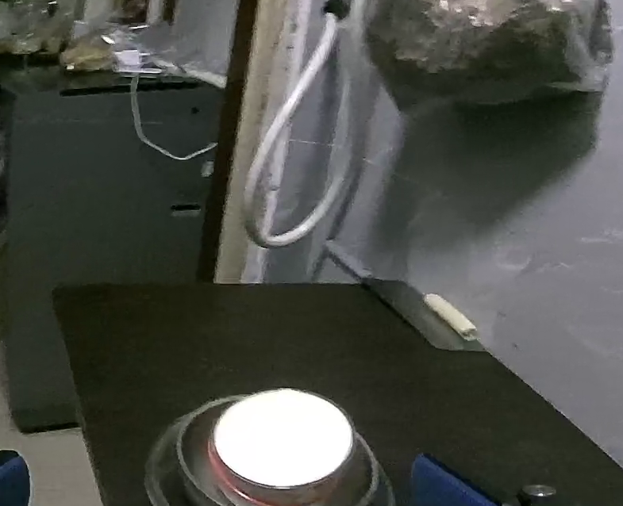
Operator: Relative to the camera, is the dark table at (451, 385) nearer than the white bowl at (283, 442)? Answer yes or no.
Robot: No.
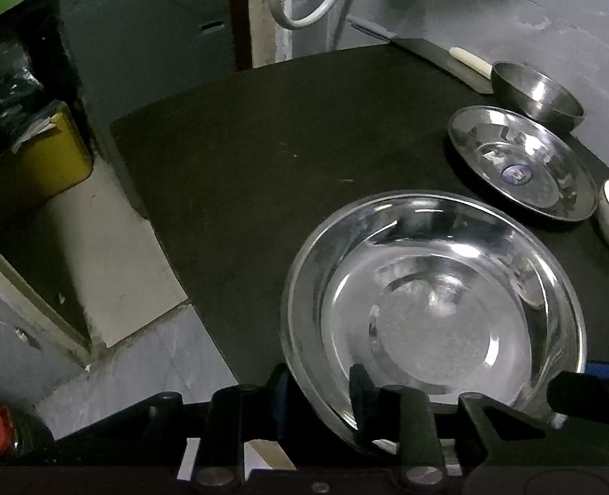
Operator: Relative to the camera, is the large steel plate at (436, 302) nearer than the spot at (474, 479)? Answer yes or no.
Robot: No.
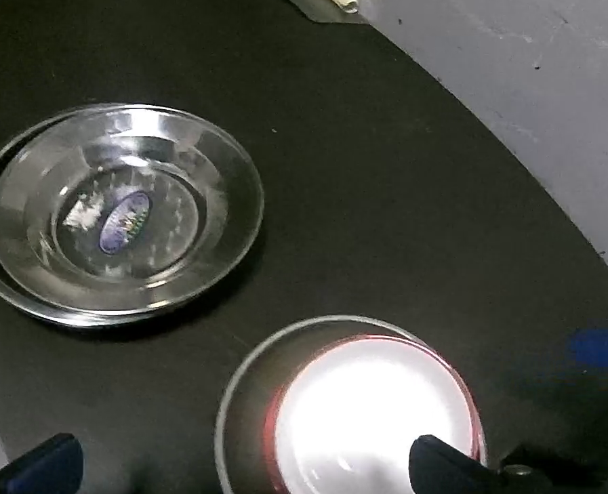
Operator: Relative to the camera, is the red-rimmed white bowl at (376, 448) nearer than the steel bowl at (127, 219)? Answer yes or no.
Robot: Yes.
